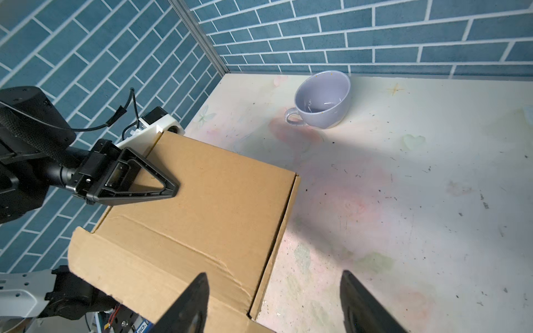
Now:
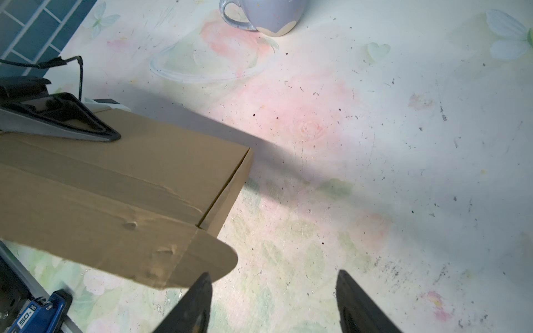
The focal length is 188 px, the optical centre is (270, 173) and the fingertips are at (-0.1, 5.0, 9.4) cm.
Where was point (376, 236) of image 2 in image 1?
[419, 315]
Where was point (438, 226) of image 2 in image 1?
[488, 317]
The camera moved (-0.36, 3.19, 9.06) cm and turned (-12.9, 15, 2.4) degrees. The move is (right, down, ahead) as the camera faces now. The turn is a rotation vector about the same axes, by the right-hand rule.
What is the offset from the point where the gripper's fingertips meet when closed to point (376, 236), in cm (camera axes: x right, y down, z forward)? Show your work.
Same point in image 1: (419, 315)
Lens distortion: small
Corrected for the turn = (419, 315) rotated by (12.9, -15, -2.4) degrees = (344, 240)
Disparity in x = 344 - 376 = -32 px
Pixels from centre = 344 - 270 = 74 px
Depth = (focal length · move right - pixels from centre · move ahead) / disparity = (188 · (-0.36) - 74 · 9.06) / (-32) = (-67.68 - 670.44) / (-32) = -738.12 / (-32) = 23.1 cm
Right of the camera ≈ 12.9 cm
Down from the camera ≈ 7.1 cm
Offset = (right, down, depth) - fingertips = (12.9, 7.1, 23.1) - (-0.1, 5.0, 9.4) = (13.0, 2.1, 13.7) cm
Between the fingers? no
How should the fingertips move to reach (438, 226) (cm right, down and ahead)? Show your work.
Same point in image 1: (488, 317)
Lens distortion: small
Corrected for the turn = (488, 317) rotated by (12.9, -15, -2.4) degrees = (386, 233)
Disparity in x = 386 - 438 = -52 px
Pixels from centre = 386 - 270 = 116 px
Depth = (focal length · move right - pixels from centre · move ahead) / disparity = (188 · (-0.36) - 116 · 9.06) / (-52) = (-67.68 - 1050.96) / (-52) = -1118.64 / (-52) = 21.5 cm
Right of the camera ≈ 19.1 cm
Down from the camera ≈ 5.6 cm
Offset = (right, down, depth) - fingertips = (19.1, 5.6, 21.5) - (-0.1, 5.0, 9.4) = (19.2, 0.6, 12.1) cm
Between the fingers? no
